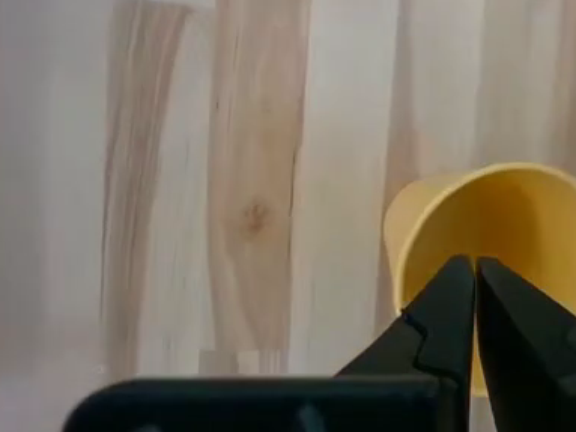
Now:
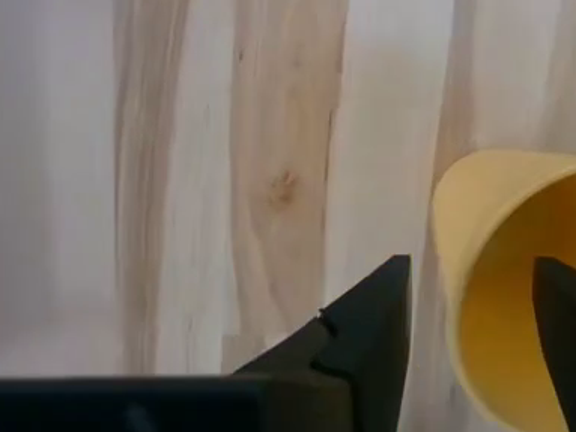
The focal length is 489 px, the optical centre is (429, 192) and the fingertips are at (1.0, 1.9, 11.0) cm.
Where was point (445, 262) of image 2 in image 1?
[394, 270]
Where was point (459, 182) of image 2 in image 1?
[405, 205]
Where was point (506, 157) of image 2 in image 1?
[440, 179]
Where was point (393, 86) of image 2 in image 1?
[347, 129]
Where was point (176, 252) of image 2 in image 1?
[158, 276]
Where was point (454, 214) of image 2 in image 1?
[400, 224]
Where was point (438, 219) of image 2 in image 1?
[388, 236]
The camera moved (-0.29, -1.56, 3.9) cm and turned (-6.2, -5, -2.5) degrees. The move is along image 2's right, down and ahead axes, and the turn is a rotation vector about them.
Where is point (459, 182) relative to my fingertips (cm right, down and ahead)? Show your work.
Same point in image 1: (405, 205)
Lens distortion: small
With the camera's turn undone = (405, 205) rotated by (6.2, 5, 2.5) degrees = (448, 152)
Shift in y = 152 − 182 = -30 px
Pixels from centre = 152 − 192 = -40 px
Depth = (focal length × move down − pixels from centre × move ahead) ÷ shift = (489 × (-1.56) − (-40) × 3.9) ÷ (-30) = (-762.84 − (-156)) ÷ (-30) = -606.84 ÷ (-30) = 20.2 cm
Right of the camera = (x − centre x) × depth ÷ focal length = (459 − 429) × 20.2 ÷ 489 = 1.2 cm
Down from the camera = (y − centre y) × depth ÷ focal length = (182 − 192) × 20.2 ÷ 489 = -0.4 cm
Offset = (right, down, depth) − fingertips = (1.2, -0.4, 20.2) − (1.0, 1.9, 11.0) = (0.2, -2.3, 9.2) cm
Would closing now pinch that exact spot? no
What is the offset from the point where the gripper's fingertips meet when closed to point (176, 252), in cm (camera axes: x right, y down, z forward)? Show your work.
Same point in image 1: (158, 276)
Lens distortion: small
With the camera's turn undone = (158, 276) rotated by (6.2, 5, 2.5) degrees = (212, 210)
Shift in y = 210 − 252 = -42 px
Pixels from centre = 210 − 192 = 18 px
Depth = (focal length × move down − pixels from centre × move ahead) ÷ shift = (489 × (-1.56) − 18 × 3.9) ÷ (-42) = (-762.84 − 70.2) ÷ (-42) = -833.04 ÷ (-42) = 19.8 cm
Right of the camera = (x − centre x) × depth ÷ focal length = (176 − 429) × 19.8 ÷ 489 = -10.2 cm
Down from the camera = (y − centre y) × depth ÷ focal length = (252 − 192) × 19.8 ÷ 489 = 2.4 cm
Offset = (right, down, depth) − fingertips = (-10.2, 2.4, 19.8) − (1.0, 1.9, 11.0) = (-11.2, 0.5, 8.8) cm
Would closing now pinch that exact spot? no
